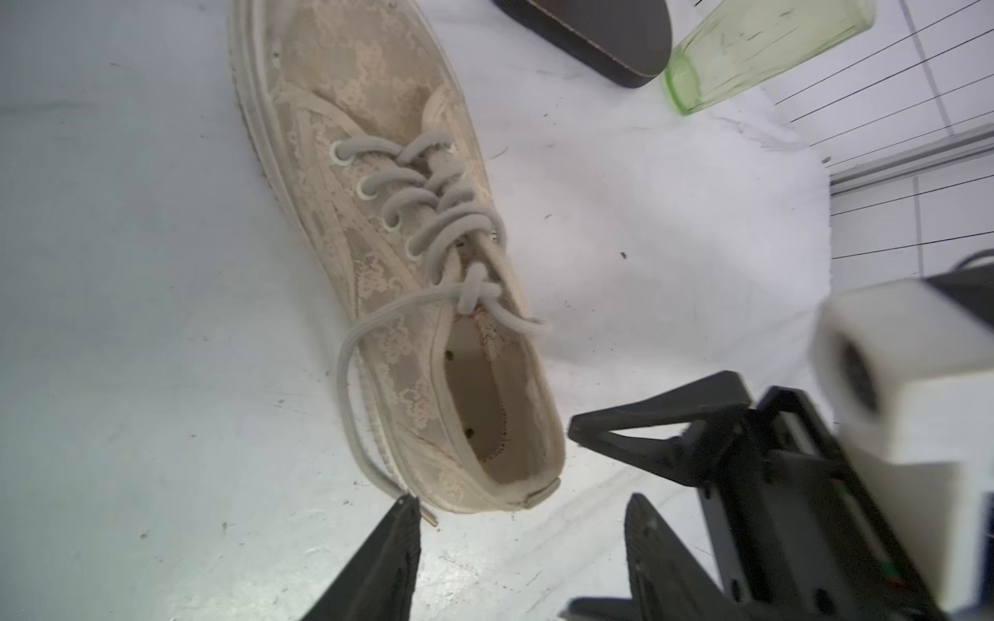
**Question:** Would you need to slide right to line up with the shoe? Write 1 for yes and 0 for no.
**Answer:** 0

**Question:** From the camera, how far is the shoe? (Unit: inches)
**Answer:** 5 inches

